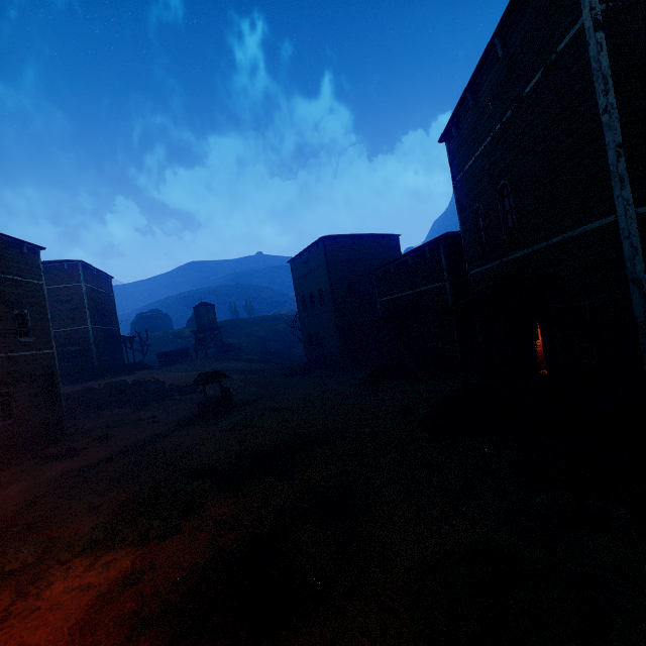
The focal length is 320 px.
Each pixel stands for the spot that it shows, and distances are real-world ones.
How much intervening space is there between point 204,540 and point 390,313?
15.2 metres

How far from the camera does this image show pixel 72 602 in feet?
17.9

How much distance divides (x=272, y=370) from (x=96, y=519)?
2281 centimetres

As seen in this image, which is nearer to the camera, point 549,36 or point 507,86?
point 549,36

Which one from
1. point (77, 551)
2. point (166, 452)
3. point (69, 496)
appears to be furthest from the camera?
point (166, 452)

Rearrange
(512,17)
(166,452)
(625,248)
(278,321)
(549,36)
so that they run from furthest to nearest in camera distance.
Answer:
(278,321) > (166,452) > (512,17) > (549,36) > (625,248)

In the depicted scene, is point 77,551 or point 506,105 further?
point 506,105

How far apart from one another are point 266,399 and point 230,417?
3.42 m

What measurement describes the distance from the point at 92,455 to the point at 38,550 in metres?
7.92

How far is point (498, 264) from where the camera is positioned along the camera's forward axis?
11.5 metres

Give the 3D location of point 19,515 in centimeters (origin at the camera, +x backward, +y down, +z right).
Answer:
(-920, 547, -863)

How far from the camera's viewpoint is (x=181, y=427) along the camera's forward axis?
16281 mm

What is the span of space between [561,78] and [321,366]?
25.9 m

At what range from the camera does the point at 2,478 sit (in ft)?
41.0

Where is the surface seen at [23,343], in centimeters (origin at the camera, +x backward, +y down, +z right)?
(-1677, 107, -1553)

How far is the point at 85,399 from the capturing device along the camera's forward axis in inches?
960

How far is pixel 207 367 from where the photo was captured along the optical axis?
33000mm

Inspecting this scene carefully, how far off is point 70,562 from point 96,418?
64.8ft

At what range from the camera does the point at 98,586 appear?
18.8ft

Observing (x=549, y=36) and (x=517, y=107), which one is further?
(x=517, y=107)

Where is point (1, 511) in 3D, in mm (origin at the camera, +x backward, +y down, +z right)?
(-9688, 5646, -9642)

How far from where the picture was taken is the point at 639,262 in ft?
20.4

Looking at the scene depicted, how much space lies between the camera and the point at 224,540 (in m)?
6.45
